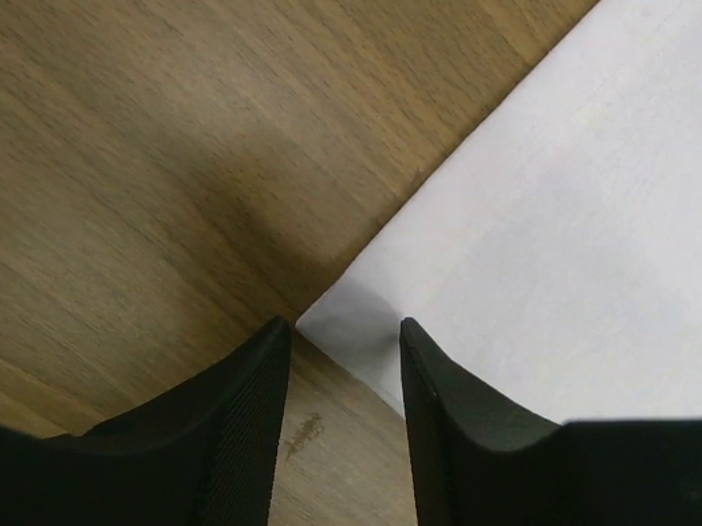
depth of pixel column 541, row 241: 165 millimetres
depth of pixel column 14, row 80: 128 millimetres
depth of pixel column 146, row 336: 144 millimetres
depth of pixel column 361, row 351: 156 millimetres
depth of pixel column 537, row 371: 172 millimetres
depth of pixel column 568, row 11: 155 millimetres
true distance pixel column 537, row 371 to pixel column 146, row 336: 122 millimetres
3D distance between pixel column 272, row 84 and pixel column 541, row 241: 94 millimetres
